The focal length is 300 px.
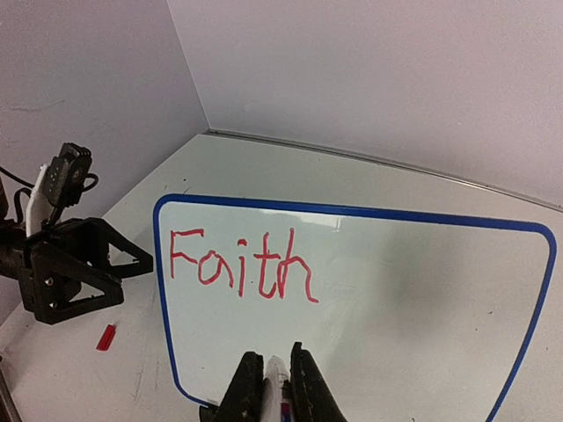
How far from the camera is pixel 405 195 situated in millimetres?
458

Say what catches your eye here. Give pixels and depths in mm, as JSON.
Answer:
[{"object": "marker", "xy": [276, 383], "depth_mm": 77}]

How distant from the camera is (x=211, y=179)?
0.597 meters

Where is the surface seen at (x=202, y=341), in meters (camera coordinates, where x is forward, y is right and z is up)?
(0.245, -0.063, -0.114)

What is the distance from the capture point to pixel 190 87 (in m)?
0.714

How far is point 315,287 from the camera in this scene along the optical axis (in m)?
0.199

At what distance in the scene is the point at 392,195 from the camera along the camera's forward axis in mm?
464

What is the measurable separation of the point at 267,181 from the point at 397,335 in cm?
40.5

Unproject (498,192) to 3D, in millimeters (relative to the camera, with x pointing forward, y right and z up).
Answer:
(421, 381, 33)

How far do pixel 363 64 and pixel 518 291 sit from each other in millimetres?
428

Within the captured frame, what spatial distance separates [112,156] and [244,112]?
12.81 inches

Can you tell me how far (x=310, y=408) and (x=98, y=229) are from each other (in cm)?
27.5

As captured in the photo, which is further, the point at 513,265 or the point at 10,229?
the point at 10,229

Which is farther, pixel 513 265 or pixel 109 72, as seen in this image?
pixel 109 72

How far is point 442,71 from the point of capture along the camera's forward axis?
38.3 centimetres

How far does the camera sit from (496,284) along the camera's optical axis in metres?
0.155

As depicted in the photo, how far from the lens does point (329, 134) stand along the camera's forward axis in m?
0.602

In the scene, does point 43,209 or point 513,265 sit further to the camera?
point 43,209
